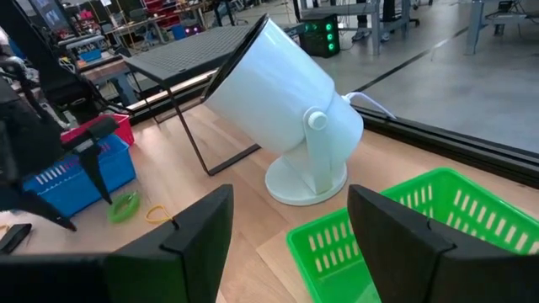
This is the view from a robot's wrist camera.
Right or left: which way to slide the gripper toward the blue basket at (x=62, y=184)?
left
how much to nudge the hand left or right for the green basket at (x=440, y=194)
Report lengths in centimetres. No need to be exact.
right by 14 cm
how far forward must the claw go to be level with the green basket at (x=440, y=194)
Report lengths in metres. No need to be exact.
0.11 m
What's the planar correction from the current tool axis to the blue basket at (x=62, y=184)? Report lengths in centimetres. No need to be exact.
left by 30 cm, down by 12 cm
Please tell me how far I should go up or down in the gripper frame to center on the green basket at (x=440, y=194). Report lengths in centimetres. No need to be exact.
down by 6 cm
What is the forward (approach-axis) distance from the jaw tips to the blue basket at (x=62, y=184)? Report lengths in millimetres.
241 mm
